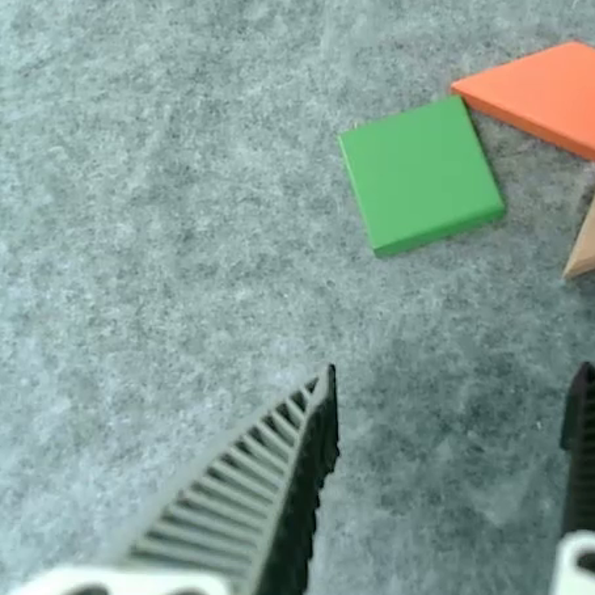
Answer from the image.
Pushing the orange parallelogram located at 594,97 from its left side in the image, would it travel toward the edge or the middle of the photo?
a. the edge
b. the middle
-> a.
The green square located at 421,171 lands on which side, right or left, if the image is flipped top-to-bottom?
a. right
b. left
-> a.
